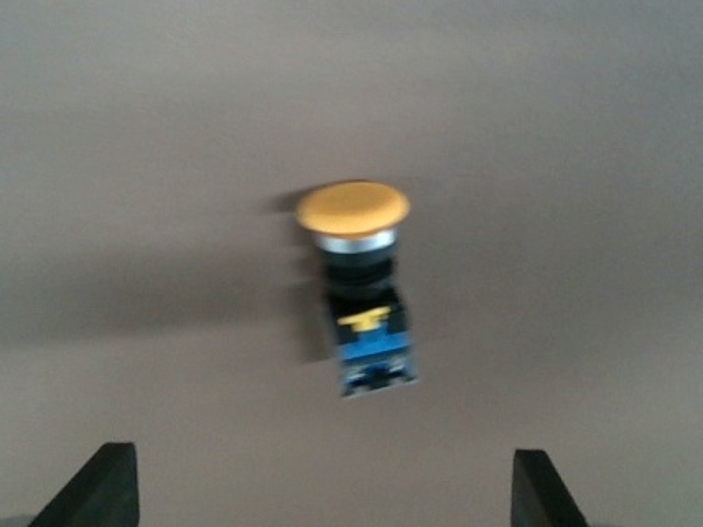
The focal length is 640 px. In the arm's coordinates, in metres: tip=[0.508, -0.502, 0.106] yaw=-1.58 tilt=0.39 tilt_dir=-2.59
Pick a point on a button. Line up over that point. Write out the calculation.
Button: at (356, 282)
Spot straight below the gripper: (281, 288)
Error right in the image ≈ 0.025 m
Error up in the image ≈ 0.015 m
Image right, in the arm's axes = (cos(yaw), sin(yaw)) = (cos(-1.58), sin(-1.58)) = (-0.009, -1.000)
Image up, in the arm's axes = (-sin(yaw), cos(yaw)) = (1.000, -0.009)
Move = error right × image right + error up × image up = 0.025 × (-0.009, -1.000) + 0.015 × (1.000, -0.009) = (0.015, -0.025) m
Target = tip + move = (0.508, -0.502) + (0.015, -0.025) = (0.523, -0.527) m
Length of the move = √(0.015² + (-0.025)²) = 0.029 m
Lined up before moving (within 0.02 m)? 0.029 ≥ 0.02, so no
